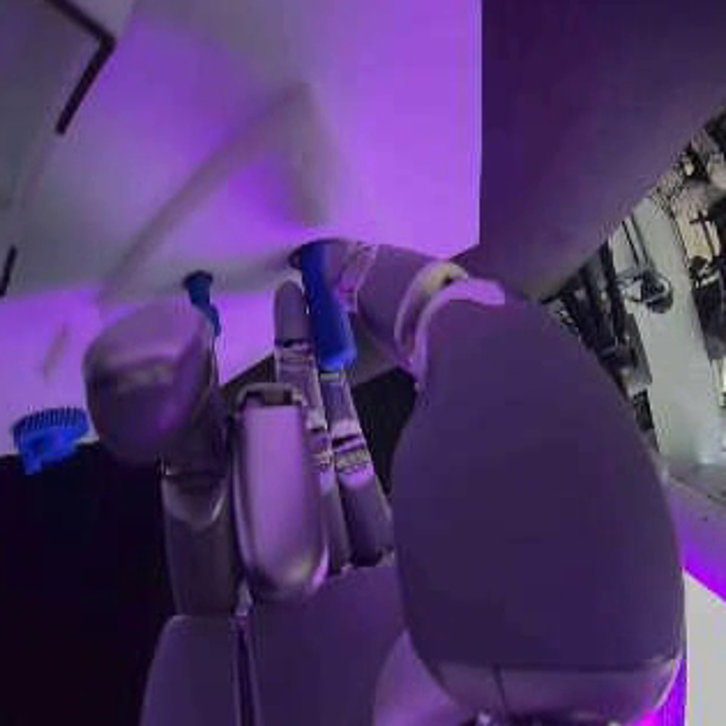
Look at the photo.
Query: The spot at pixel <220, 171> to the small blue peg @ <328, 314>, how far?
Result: 5.9 cm
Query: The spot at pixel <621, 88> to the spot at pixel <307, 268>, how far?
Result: 16.2 cm
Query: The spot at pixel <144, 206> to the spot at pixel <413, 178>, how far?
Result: 10.0 cm
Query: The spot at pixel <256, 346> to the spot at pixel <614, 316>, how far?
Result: 59.3 cm
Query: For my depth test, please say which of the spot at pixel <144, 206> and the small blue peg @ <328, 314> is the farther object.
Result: the small blue peg @ <328, 314>
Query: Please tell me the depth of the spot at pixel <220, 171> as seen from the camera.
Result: 8.1 cm
